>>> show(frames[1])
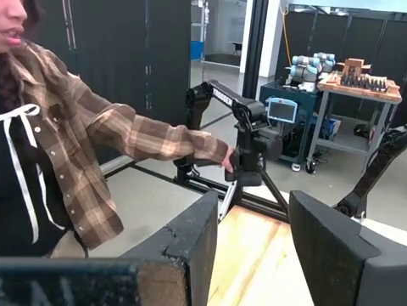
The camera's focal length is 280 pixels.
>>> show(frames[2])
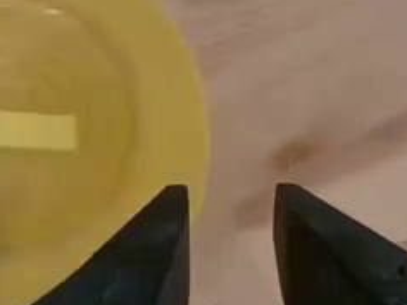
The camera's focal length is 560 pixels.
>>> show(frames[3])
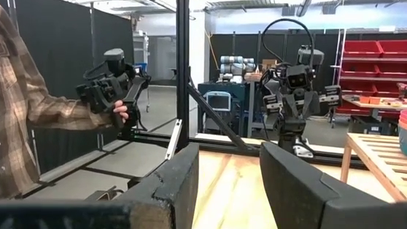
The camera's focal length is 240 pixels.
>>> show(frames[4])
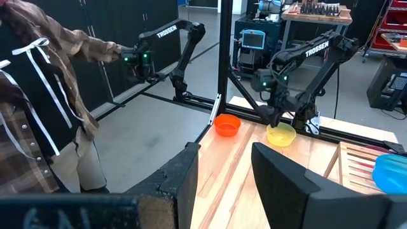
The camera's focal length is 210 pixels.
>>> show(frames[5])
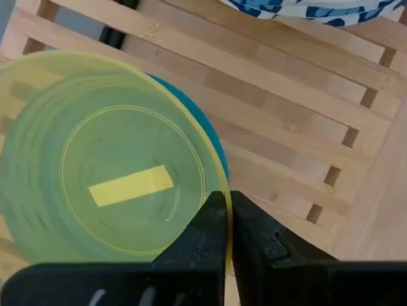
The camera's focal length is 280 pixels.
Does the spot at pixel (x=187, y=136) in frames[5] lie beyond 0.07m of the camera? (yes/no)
Yes.
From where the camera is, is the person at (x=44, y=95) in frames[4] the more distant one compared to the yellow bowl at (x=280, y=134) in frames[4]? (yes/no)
No.
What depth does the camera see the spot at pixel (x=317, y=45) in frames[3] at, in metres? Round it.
4.1m.
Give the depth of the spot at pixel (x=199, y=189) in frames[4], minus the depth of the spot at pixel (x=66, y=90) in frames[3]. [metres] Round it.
-1.8m.
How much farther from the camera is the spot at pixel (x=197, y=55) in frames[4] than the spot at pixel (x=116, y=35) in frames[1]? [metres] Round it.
1.3m.
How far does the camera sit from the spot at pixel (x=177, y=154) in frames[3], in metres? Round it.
0.1m.
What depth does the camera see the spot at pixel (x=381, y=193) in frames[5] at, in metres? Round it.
0.3m.
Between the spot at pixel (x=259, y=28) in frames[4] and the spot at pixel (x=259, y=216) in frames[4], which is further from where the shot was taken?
The spot at pixel (x=259, y=28) in frames[4].
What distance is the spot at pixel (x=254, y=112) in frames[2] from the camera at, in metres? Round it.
0.2m.
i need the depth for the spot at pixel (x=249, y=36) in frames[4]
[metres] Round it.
2.6m.
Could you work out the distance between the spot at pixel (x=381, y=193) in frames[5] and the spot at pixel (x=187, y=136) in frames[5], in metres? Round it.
0.3m.
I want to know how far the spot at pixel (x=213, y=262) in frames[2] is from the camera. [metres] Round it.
0.2m.
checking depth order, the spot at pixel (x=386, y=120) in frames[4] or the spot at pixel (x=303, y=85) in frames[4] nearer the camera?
The spot at pixel (x=386, y=120) in frames[4].
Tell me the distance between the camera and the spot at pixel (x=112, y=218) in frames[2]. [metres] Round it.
0.2m.
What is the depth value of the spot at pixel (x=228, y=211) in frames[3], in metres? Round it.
0.5m.
